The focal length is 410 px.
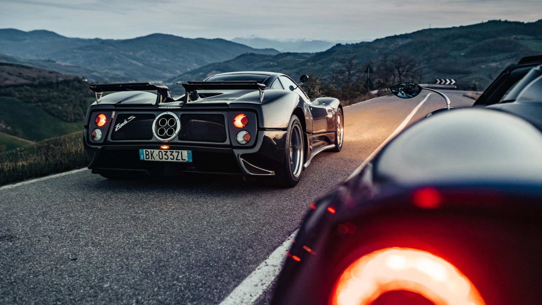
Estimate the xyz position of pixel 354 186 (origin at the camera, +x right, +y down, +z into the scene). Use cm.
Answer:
(21, 9, 104)

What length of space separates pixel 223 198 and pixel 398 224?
3.24 m

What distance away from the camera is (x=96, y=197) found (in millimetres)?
4051

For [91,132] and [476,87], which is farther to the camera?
[476,87]

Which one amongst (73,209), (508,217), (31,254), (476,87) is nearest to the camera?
(508,217)

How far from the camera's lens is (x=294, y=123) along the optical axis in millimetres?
4395

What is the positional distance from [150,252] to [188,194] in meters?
1.45

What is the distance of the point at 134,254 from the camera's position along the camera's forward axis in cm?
265

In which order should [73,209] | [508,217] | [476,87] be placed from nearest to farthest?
[508,217] → [73,209] → [476,87]

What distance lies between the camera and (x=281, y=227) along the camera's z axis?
3.16 meters

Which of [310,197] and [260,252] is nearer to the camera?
[260,252]

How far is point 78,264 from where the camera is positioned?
252cm

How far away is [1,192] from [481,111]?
15.7ft

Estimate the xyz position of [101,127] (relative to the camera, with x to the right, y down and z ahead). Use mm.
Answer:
(-1731, -253, 4145)

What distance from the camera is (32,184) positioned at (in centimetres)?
475

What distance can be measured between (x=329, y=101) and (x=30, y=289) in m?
4.84

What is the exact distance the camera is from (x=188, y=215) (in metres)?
3.46

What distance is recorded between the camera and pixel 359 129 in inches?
387

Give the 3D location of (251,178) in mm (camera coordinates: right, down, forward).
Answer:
(-192, 255, 4035)

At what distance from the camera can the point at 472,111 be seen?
137 centimetres

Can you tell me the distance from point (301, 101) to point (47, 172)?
353 centimetres

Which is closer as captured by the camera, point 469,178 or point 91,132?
point 469,178

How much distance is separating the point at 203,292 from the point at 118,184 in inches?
109
